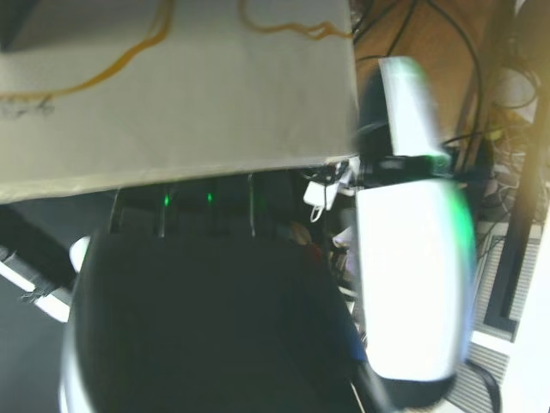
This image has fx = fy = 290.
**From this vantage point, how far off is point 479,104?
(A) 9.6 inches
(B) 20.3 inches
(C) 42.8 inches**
B

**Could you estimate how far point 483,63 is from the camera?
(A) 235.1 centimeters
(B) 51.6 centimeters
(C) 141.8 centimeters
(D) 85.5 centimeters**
B

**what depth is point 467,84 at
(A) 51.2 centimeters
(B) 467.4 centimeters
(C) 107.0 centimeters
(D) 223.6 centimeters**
A

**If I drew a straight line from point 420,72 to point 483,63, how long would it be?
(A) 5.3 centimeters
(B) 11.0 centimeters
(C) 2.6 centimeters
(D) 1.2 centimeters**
B

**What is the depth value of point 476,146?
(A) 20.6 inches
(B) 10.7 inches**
A

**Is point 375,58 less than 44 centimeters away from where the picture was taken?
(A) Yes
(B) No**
B

